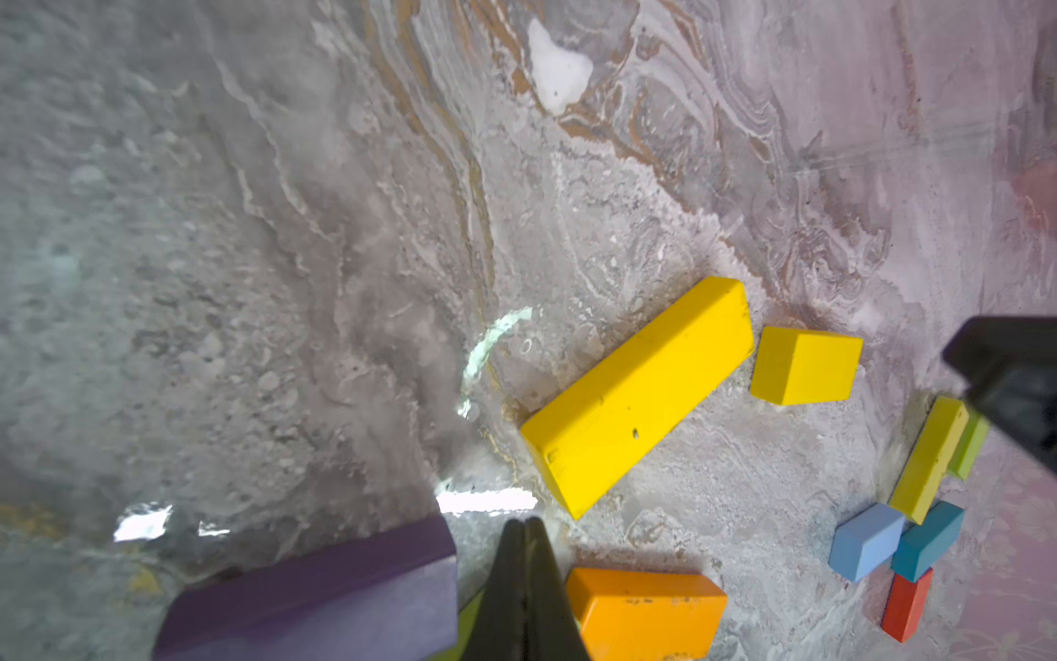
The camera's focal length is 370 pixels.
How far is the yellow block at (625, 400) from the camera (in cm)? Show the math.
Physical size ≈ 9.1 cm
Opposite edges: (544, 478), (744, 288)
Apparent size = √((744 - 544)² + (478 - 288)²) = 276 px
Distance from the camera = focal length · physical size / apparent size = 370 · 9.1 / 276 = 12.2 cm
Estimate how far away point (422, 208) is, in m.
0.091
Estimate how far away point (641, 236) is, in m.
0.124
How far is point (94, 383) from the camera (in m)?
0.070
